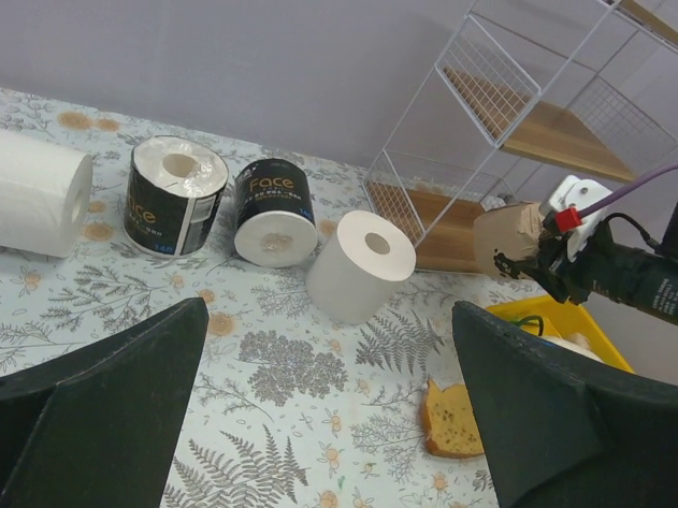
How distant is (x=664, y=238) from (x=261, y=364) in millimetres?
413

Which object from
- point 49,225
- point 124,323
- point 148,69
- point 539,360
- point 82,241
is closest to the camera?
point 539,360

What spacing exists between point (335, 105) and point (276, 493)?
584 mm

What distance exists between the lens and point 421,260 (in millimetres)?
688

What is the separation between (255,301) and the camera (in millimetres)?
510

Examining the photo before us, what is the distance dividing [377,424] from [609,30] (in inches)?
30.80

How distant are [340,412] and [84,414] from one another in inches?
16.43

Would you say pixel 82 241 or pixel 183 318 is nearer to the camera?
pixel 183 318

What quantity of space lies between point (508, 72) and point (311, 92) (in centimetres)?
35.6

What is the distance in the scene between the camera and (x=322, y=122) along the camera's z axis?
0.740 metres

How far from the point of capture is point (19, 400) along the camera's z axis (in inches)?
2.40

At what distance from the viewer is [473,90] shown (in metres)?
0.596

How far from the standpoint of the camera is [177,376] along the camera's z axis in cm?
12.2

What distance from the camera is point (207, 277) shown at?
0.501 m

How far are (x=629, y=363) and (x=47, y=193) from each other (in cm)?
91.4

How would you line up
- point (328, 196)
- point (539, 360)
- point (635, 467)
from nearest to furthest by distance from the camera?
point (635, 467) → point (539, 360) → point (328, 196)

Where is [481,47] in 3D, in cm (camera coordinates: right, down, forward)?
(23.8, -34.4, 70.6)

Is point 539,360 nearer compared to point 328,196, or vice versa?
point 539,360

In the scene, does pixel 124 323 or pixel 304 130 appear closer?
pixel 124 323

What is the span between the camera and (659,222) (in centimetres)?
74.2

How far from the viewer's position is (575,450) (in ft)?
0.247

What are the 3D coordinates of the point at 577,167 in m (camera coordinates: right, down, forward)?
(0.322, -0.117, 0.571)

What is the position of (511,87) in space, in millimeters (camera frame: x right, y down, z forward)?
(306, -295, 750)
